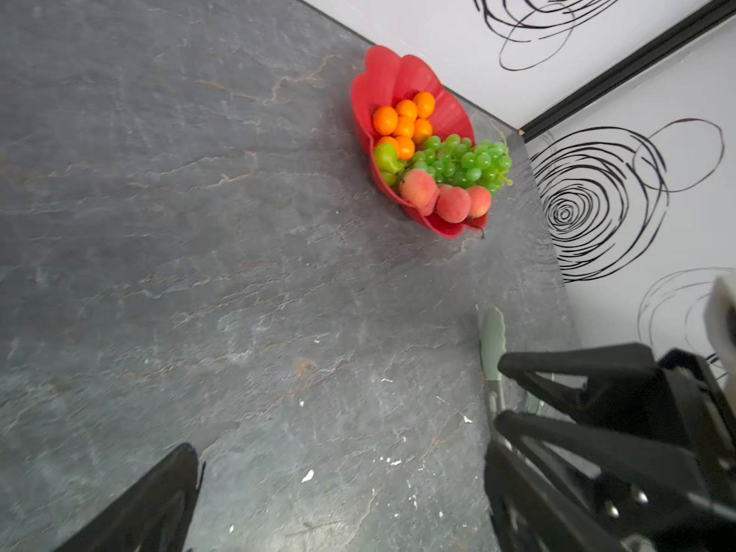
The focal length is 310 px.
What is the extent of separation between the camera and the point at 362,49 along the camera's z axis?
0.461 metres

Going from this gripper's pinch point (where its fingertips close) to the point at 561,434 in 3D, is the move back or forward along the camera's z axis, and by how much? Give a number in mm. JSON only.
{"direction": "forward", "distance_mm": 76}

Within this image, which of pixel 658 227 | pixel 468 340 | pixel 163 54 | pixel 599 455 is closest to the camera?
pixel 599 455

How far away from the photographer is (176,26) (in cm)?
28.3

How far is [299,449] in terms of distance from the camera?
0.831 feet

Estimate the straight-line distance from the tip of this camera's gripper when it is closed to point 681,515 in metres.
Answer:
0.160

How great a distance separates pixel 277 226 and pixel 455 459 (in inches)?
12.36

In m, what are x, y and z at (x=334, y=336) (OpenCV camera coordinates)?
(-0.034, 0.056, 0.304)

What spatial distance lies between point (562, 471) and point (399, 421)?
16.8 centimetres

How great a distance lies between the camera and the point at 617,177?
2.253 feet

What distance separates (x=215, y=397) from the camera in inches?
8.83

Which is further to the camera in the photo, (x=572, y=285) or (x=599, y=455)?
(x=572, y=285)

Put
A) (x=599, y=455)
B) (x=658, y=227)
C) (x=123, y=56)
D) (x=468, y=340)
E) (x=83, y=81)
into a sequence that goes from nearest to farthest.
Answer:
(x=599, y=455), (x=83, y=81), (x=123, y=56), (x=468, y=340), (x=658, y=227)

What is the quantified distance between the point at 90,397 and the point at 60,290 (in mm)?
67

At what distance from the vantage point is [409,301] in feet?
1.257

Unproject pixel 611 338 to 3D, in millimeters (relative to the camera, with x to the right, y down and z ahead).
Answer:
(496, 122, 678)

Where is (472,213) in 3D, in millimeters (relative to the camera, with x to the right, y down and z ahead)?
(137, -78, 427)

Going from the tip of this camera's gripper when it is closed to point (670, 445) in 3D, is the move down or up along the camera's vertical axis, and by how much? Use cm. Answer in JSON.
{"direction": "down", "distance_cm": 2.8}

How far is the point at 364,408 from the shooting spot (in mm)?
304

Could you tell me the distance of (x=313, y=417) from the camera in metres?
0.269

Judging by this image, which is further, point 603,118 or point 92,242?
point 603,118

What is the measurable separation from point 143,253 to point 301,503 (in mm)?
222

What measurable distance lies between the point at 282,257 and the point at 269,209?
0.153 ft

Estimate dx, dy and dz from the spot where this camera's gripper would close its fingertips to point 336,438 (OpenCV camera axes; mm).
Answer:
(-20, 86, 185)

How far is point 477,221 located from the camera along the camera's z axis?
0.438 m

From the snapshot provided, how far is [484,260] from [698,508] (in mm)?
397

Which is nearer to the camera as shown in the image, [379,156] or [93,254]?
[93,254]
